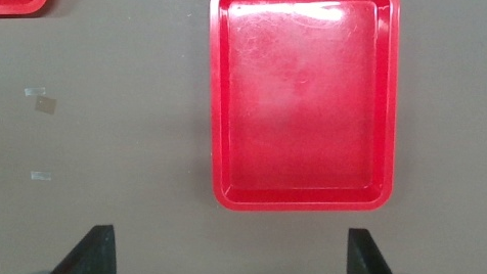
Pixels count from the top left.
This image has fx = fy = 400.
Input: am I lined up on the tray located at [305, 49] to within 5 cm
Format: JSON
Output: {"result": false}
Input: Tell me whether the jaws would still fall short of the tray located at [305, 49] once pushed 30 cm along their axis. Format: JSON
Output: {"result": true}
